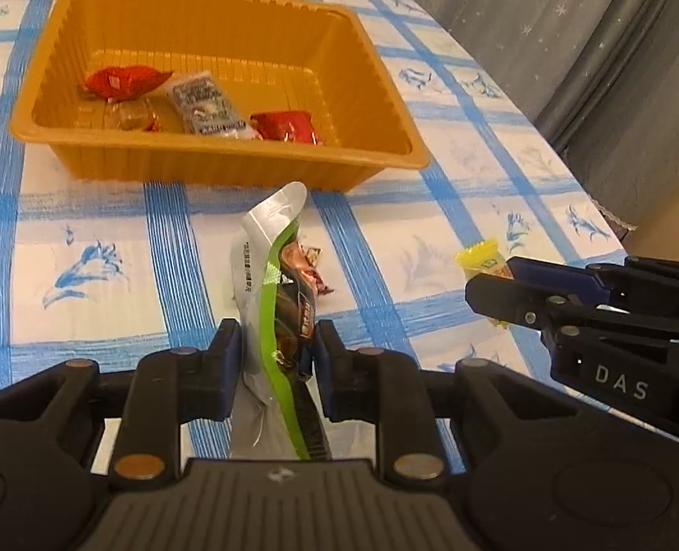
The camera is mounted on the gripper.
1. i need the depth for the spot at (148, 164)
About 27.4cm.
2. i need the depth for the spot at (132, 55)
About 36.0cm.
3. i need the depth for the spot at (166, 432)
About 7.0cm.
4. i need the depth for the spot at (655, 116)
About 106.1cm.
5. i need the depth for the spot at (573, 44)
About 106.0cm.
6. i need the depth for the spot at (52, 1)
About 37.5cm.
